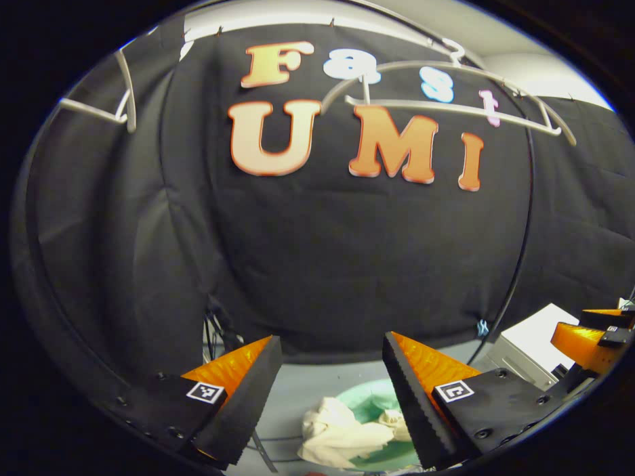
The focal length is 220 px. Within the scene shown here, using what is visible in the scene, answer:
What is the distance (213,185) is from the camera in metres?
0.735

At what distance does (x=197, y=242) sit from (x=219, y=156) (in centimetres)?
38.1

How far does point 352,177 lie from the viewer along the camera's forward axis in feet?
2.354

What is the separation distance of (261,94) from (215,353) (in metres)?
1.234

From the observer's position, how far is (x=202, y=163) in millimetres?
699

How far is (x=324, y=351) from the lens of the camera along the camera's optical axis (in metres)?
0.963

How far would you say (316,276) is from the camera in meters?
0.846

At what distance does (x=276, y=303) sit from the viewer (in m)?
0.878

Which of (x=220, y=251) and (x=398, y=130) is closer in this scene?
(x=398, y=130)

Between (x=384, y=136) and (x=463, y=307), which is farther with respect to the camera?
(x=463, y=307)

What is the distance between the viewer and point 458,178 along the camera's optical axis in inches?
27.24

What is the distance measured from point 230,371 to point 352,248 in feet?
2.432

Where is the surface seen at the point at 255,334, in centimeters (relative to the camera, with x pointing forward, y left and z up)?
(92.4, 30.8, -52.4)

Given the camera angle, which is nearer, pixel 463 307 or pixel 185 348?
pixel 185 348

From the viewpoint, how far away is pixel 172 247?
2.157 ft

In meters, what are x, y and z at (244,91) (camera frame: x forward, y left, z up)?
(0.599, 0.283, 0.623)

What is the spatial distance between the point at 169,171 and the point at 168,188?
0.072 metres
